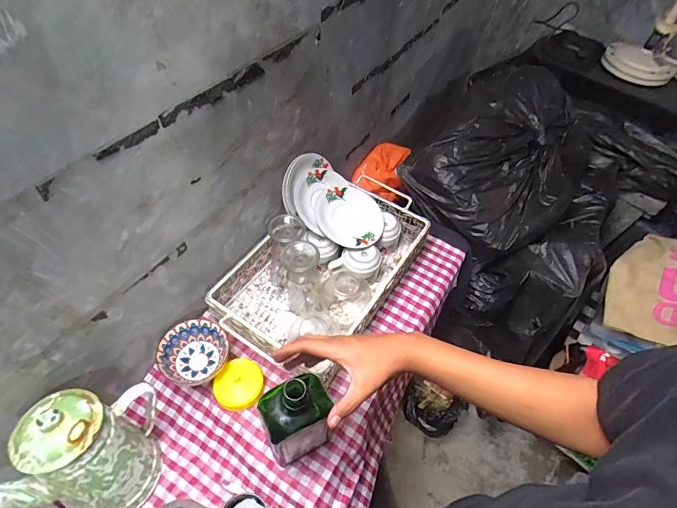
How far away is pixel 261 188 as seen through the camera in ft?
2.316

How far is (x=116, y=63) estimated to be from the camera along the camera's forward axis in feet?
1.238

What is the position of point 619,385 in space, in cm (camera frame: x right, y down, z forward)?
(26.8, 12.5, 36.4)

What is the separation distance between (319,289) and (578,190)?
81.0 cm

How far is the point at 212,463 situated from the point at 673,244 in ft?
4.029

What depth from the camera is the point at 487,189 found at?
34.52 inches

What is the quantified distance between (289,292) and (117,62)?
487 millimetres

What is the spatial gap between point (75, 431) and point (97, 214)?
25.5 centimetres

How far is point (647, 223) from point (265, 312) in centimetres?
127.1

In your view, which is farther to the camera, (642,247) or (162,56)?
(642,247)

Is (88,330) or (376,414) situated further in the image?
(376,414)

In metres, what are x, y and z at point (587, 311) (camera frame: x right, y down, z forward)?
(0.818, 0.190, 1.254)

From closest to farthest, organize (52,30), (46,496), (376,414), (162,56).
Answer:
(52,30), (162,56), (46,496), (376,414)

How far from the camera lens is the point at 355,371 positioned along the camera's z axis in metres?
0.439

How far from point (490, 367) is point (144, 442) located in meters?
0.512

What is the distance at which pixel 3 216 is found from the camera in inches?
14.04

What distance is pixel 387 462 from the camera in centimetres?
129.8

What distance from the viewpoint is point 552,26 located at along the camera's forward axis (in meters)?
1.313

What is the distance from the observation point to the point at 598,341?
119.4 centimetres

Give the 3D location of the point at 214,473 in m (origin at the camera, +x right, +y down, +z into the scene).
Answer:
(-0.200, 0.354, 0.616)

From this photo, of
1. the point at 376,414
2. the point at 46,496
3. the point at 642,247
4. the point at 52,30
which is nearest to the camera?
the point at 52,30

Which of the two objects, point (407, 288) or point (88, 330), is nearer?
point (88, 330)

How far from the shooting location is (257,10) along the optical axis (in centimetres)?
49.3
